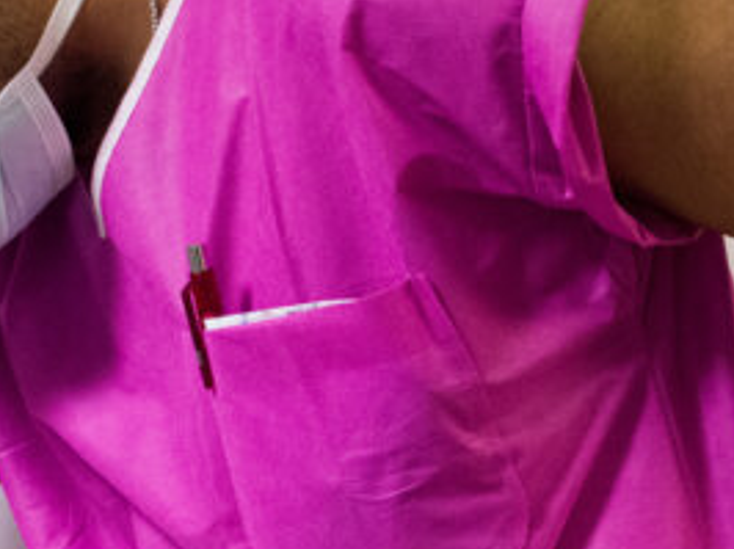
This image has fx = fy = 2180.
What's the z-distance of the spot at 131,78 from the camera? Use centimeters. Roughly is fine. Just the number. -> 102
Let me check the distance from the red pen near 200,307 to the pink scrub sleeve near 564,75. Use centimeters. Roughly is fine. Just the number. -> 22
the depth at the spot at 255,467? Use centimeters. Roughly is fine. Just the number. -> 99
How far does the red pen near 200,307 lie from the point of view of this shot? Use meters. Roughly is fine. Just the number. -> 0.99
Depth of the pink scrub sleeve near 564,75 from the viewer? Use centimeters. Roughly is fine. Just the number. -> 86
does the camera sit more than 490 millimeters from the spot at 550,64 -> Yes.
